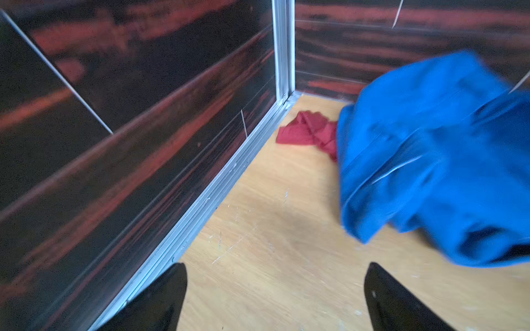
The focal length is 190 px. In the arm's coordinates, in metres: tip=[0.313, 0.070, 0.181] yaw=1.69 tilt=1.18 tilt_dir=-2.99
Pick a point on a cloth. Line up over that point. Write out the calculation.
Cloth: pixel (433, 132)
Spot straight below the gripper: (277, 311)
Offset right in the picture ~ 0.218 m
Offset up in the picture ~ 0.169 m
Picture right, in the arm's axes = (cos(yaw), sin(yaw)) = (cos(1.69), sin(1.69)) = (-0.119, 0.993)
Picture up, in the arm's axes = (-sin(yaw), cos(yaw)) = (-0.993, -0.119)
Move = offset right * picture right + offset up * picture up = 0.218 * (-0.119, 0.993) + 0.169 * (-0.993, -0.119) = (-0.194, 0.196) m
New position = tip + move = (0.313, 0.070) + (-0.194, 0.196) = (0.119, 0.266) m
Length of the move = sqrt((-0.194)**2 + 0.196**2) = 0.276 m
Lined up already (within 0.02 m)? 0.276 >= 0.02, so no
